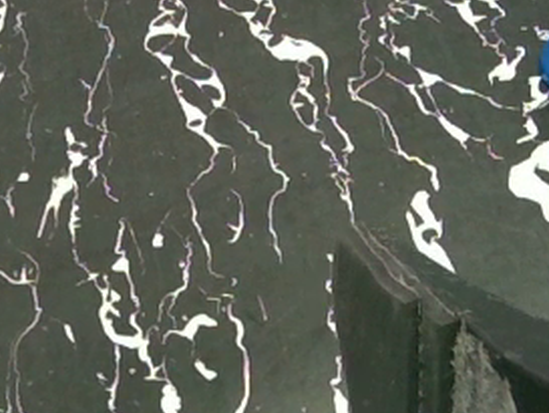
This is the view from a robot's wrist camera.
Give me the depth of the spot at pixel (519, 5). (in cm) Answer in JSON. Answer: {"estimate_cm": 39.2}
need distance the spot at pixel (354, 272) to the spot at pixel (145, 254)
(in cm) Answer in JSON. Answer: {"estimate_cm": 25.0}
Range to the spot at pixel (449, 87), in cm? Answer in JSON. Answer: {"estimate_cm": 38.1}
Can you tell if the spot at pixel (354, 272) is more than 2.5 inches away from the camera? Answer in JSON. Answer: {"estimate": true}
